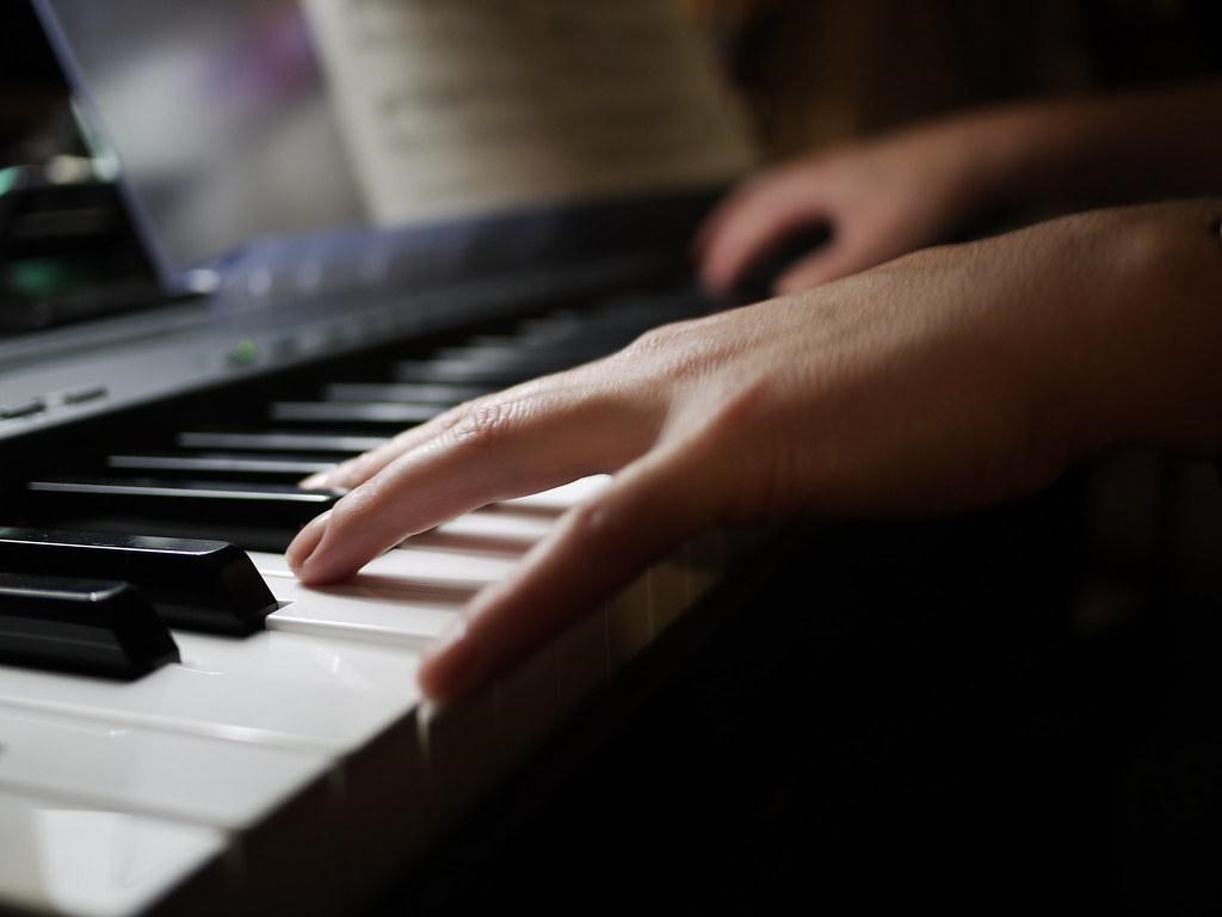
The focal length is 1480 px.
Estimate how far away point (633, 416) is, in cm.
29.3
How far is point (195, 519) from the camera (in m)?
0.313
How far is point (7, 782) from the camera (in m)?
0.224
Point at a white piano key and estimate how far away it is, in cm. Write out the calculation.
Location: (418, 566)
Edges: (252, 559), (511, 568)
Size in the image = sqrt((511 - 252)**2 + (568 - 559)**2) = 259 px
Physical size ~ 5.1 cm
Distance from the camera = focal length * physical size / size in the image = 1480 * 5.1 / 259 = 29.1 cm
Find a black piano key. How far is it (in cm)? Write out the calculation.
Location: (181, 508)
Edges: (30, 503), (329, 508)
Size in the image = sqrt((329 - 30)**2 + (508 - 503)**2) = 299 px
Physical size ~ 6.4 cm
Distance from the camera = focal length * physical size / size in the image = 1480 * 6.4 / 299 = 31.7 cm
